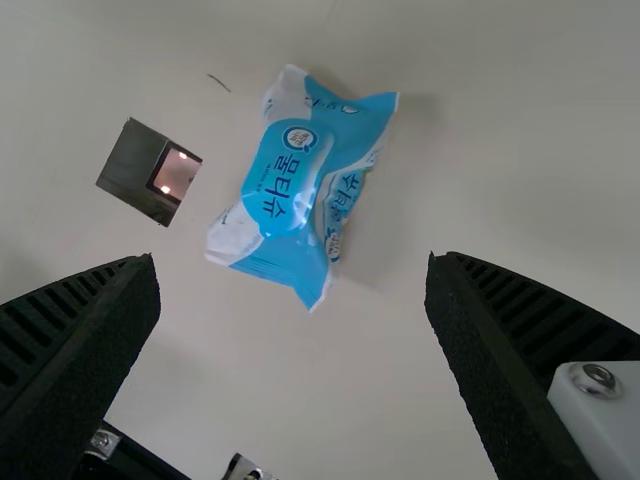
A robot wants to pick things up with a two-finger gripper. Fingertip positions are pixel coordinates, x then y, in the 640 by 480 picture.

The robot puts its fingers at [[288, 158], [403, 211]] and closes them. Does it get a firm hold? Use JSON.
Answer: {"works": false, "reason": "finger_hits_object"}

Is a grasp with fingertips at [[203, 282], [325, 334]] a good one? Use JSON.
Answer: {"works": false, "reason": "misses"}

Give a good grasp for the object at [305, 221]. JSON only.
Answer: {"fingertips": [[238, 166], [359, 206]]}

